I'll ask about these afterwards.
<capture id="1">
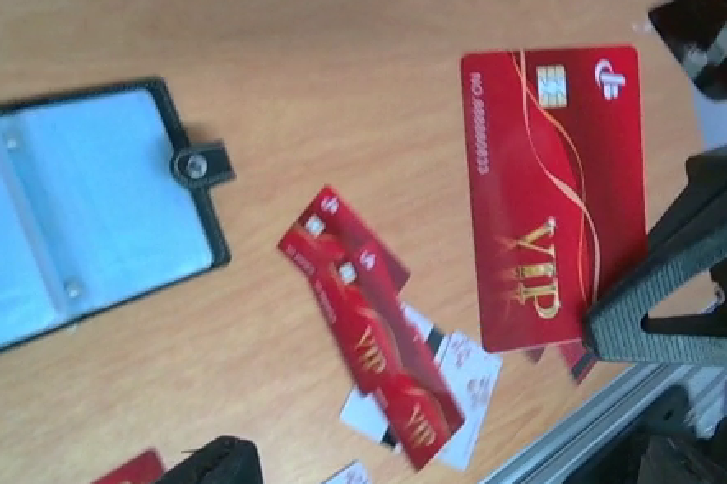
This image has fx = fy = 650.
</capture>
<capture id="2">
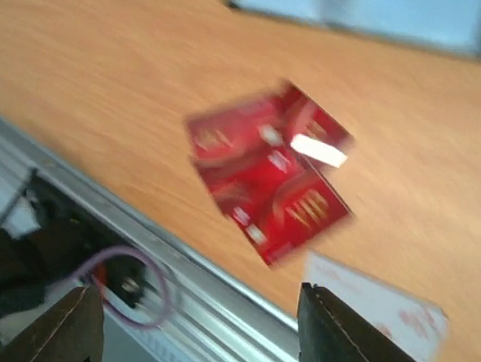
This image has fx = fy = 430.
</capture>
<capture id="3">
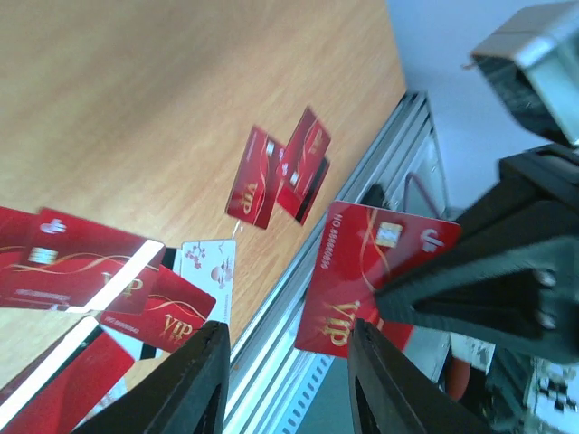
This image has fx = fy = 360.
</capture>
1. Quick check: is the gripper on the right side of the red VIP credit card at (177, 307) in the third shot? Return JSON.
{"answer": true}
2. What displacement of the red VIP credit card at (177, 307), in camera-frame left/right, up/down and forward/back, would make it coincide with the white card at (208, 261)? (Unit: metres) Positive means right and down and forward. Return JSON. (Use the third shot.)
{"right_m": 0.021, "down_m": -0.034, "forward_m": 0.017}
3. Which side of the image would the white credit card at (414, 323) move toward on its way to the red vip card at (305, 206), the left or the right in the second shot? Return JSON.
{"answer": "left"}
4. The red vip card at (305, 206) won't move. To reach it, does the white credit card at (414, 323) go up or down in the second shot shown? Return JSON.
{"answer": "up"}
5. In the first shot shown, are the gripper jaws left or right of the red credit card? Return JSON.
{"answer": "left"}
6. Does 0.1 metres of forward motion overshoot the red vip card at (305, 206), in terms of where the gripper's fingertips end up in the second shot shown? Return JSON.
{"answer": false}
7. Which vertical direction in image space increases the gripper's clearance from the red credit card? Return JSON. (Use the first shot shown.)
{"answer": "down"}
